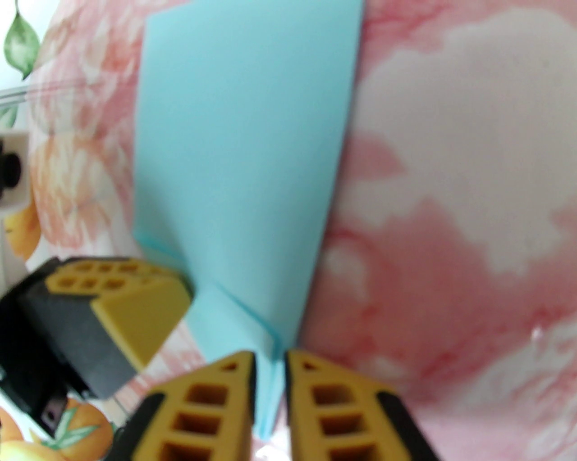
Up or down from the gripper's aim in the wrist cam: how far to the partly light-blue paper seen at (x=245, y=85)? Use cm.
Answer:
Up: 8.2cm
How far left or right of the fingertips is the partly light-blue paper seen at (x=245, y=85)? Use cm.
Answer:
Left: 1.0cm
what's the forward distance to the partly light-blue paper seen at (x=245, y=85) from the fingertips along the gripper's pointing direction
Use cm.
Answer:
About 3.0cm
